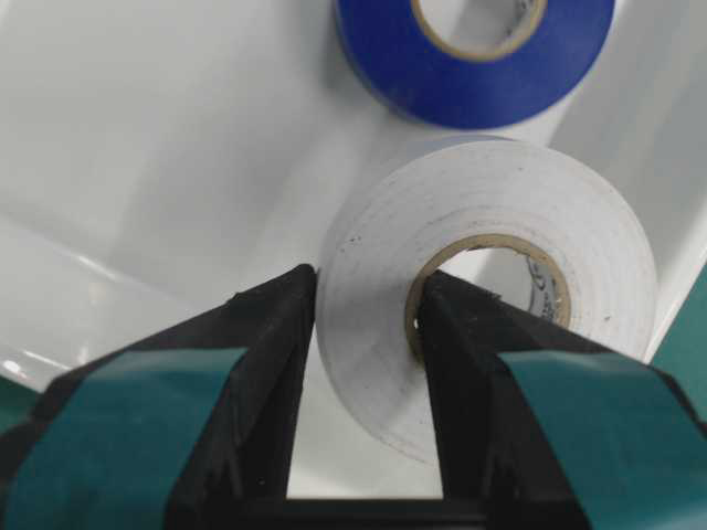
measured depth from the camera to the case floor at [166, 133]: 20.4 centimeters
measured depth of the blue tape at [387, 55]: 18.8 centimeters
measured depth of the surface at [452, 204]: 13.3 centimeters
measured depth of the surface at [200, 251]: 20.9 centimeters
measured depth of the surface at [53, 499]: 6.4 centimeters
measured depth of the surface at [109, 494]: 6.6 centimeters
